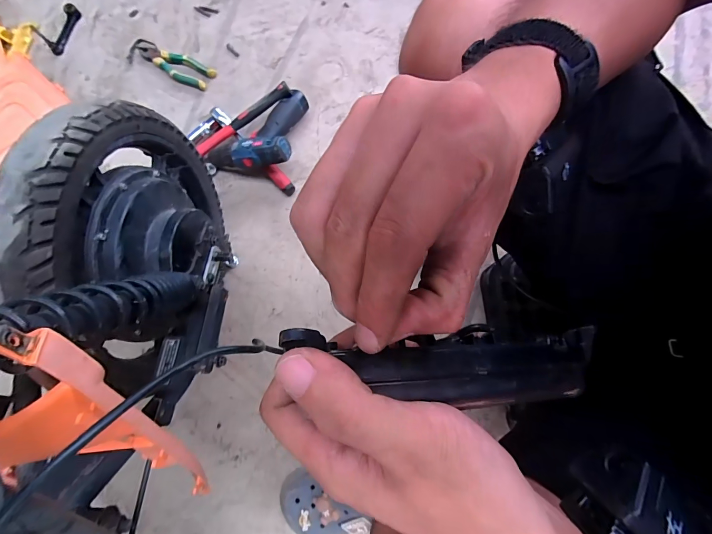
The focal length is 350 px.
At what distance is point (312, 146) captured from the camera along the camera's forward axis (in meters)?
0.738

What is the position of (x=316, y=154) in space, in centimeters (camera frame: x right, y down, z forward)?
(-8.4, -23.9, 73.4)

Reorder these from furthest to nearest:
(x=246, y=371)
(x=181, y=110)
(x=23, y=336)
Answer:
(x=181, y=110)
(x=246, y=371)
(x=23, y=336)

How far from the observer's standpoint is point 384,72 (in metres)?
0.767

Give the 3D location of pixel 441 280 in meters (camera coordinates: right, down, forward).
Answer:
(0.033, 0.005, 0.134)

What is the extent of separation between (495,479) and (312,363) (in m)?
0.078

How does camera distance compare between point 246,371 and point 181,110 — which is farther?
point 181,110

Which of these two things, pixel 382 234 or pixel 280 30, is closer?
pixel 382 234

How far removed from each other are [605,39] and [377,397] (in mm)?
225

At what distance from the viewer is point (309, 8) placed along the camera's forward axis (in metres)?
0.800

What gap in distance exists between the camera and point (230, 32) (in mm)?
797

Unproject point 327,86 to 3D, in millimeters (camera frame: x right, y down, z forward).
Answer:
(-62, -398, 766)

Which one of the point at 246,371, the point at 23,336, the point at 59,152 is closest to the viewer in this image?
the point at 23,336

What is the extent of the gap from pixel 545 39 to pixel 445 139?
124mm

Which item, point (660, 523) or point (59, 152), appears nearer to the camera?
point (660, 523)

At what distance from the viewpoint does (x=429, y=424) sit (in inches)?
4.91

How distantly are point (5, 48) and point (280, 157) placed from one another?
2.425 feet

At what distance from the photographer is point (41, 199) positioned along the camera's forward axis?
0.303 metres

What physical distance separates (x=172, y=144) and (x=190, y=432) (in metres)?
0.474

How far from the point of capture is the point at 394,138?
112 mm

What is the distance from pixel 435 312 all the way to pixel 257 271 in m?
0.596

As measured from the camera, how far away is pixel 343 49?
784 millimetres

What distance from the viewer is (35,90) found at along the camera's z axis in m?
0.723
